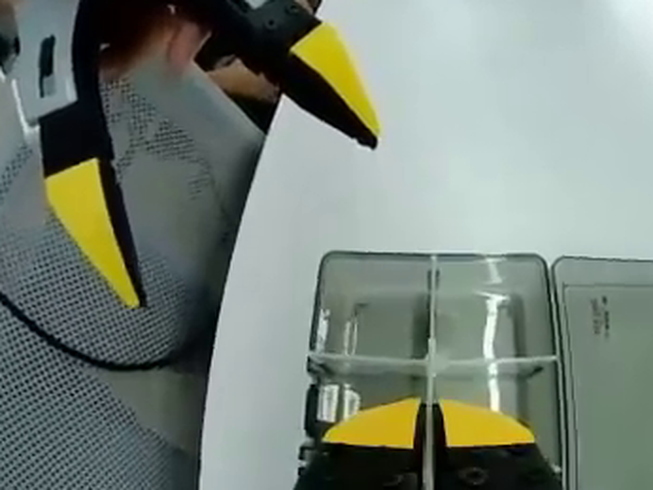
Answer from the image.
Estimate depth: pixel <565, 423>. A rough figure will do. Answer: 6 inches
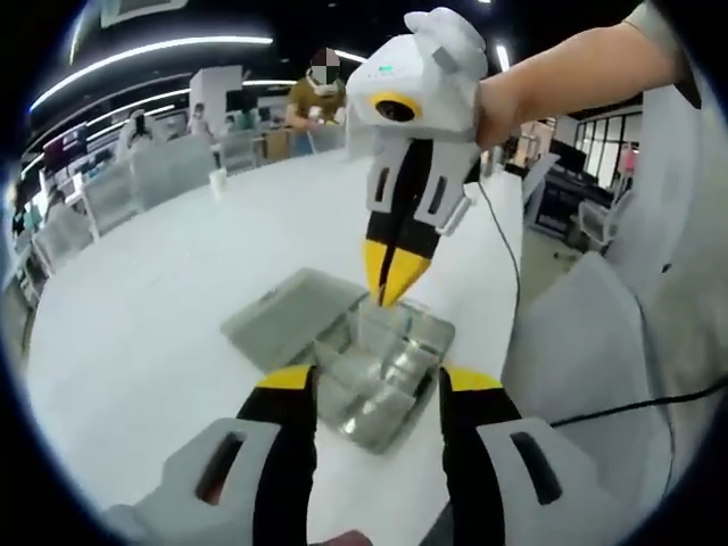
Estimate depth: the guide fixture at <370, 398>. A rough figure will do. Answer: 9 inches
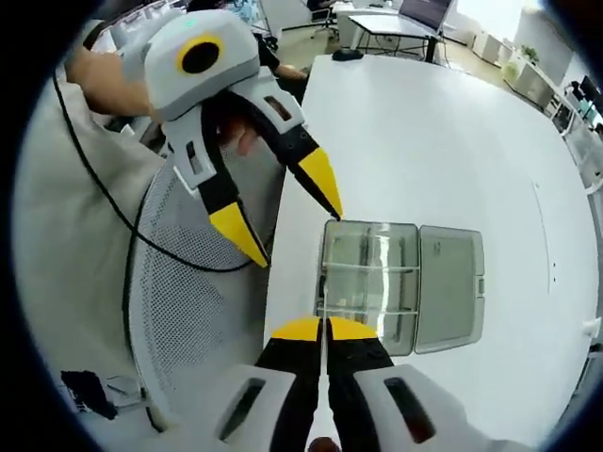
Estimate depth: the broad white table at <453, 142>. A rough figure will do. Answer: 12 inches
